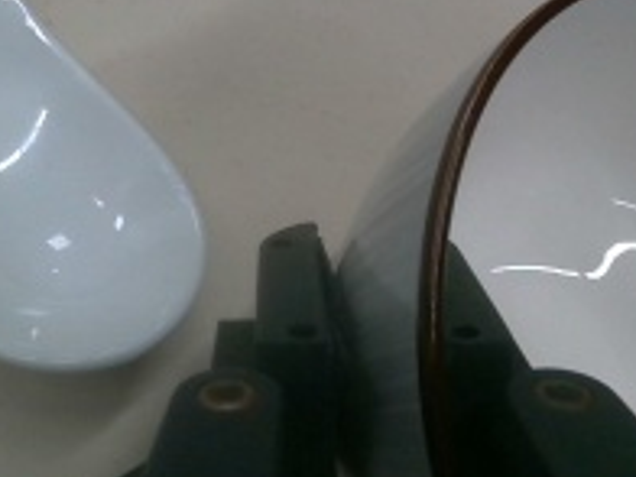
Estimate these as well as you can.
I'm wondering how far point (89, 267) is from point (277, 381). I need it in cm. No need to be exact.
4 cm.

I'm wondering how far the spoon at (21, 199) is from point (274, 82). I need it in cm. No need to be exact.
7 cm.

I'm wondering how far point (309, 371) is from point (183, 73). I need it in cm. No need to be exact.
8 cm.

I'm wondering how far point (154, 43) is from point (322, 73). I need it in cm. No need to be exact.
4 cm.

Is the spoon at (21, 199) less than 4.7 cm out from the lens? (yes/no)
No.

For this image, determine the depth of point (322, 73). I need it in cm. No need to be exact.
16 cm.

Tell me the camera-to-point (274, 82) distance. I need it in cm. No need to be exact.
15 cm.

